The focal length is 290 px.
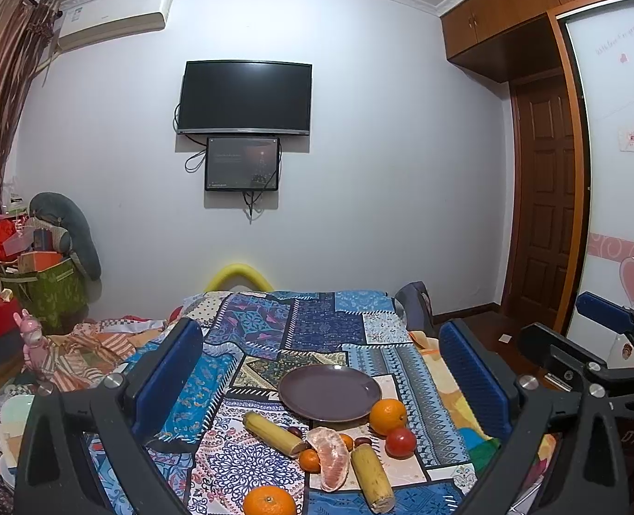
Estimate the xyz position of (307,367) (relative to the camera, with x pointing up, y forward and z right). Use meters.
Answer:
(-0.233, 0.575, -0.021)

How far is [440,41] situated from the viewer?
5.027 feet

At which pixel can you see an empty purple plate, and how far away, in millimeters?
[329, 392], 509 millimeters

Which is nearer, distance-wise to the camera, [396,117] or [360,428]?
[360,428]

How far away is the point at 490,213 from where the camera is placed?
194.2 centimetres

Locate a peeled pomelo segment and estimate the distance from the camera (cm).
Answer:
(331, 457), 32.1 cm

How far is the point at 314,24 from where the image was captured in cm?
132.5

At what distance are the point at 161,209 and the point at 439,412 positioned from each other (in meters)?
1.53

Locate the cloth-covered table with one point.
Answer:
(307, 325)

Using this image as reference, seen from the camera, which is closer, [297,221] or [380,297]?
[380,297]

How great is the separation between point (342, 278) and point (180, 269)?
3.138 feet

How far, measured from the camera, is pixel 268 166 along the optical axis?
1.40 metres

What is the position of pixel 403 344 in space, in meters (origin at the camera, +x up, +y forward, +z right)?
(-0.229, 0.702, 0.225)

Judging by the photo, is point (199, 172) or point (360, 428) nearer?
point (360, 428)

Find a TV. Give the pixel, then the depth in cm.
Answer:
(247, 98), 129.8 cm

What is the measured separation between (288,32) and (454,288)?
212.1 centimetres

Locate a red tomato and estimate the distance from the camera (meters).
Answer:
(400, 442), 0.347 meters

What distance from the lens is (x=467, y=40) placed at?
4.298ft

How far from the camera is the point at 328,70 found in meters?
1.42

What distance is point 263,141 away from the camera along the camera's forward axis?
1.37 meters

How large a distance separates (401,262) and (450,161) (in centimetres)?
79.3

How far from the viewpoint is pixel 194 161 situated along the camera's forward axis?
1.37 metres
